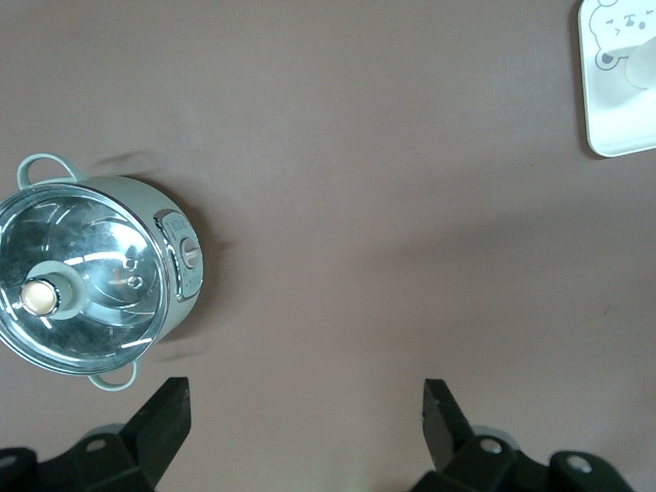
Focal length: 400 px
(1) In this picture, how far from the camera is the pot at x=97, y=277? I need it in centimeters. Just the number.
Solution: 52.3
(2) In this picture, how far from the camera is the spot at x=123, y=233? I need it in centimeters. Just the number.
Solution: 50.7
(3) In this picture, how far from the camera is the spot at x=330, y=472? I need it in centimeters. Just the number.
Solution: 67.5
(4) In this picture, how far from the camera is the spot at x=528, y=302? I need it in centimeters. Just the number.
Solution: 60.7
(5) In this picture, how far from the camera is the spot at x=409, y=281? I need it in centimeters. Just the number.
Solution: 60.5
